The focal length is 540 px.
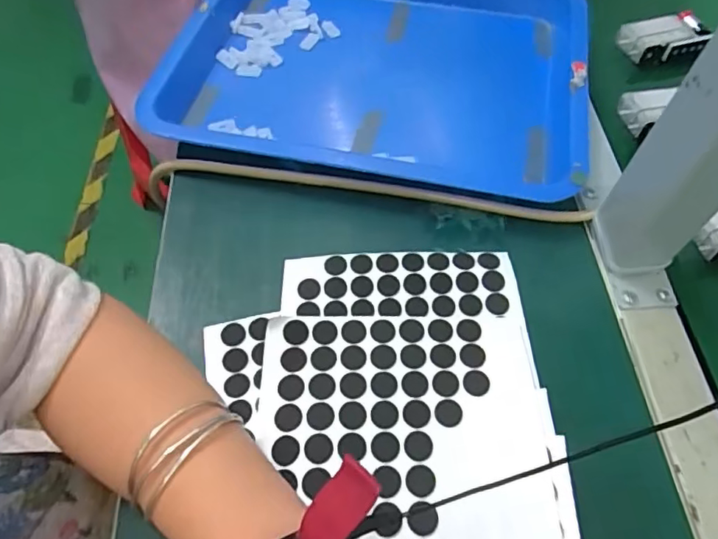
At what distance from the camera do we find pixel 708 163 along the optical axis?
0.258 m

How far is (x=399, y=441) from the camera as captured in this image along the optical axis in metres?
0.287

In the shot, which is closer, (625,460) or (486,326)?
(625,460)

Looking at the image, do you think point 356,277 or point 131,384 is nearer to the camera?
point 131,384

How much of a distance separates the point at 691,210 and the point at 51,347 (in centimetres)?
33.7

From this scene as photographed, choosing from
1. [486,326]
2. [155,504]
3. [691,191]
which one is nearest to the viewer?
[155,504]

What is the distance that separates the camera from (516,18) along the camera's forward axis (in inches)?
19.44

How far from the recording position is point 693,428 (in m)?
0.306

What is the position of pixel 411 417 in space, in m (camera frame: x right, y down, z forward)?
(0.028, 0.079, 0.294)

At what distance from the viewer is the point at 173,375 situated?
289 mm

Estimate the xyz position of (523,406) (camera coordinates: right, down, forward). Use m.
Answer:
(0.089, 0.074, 0.296)

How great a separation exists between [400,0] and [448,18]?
5.0cm

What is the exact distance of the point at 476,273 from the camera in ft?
1.166

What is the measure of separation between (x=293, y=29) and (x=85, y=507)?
15.83 inches

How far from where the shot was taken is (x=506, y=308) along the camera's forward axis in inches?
13.43

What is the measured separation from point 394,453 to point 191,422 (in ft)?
0.331

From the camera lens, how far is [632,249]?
326 mm

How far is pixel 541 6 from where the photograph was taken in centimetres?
48.2

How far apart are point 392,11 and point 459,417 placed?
15.82 inches

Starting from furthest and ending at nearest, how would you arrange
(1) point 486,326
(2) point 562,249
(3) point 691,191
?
(2) point 562,249, (1) point 486,326, (3) point 691,191

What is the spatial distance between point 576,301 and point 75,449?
0.290 meters

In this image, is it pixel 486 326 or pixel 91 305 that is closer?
pixel 91 305

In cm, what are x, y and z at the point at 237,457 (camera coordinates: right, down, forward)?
(-5.5, 8.6, 25.8)
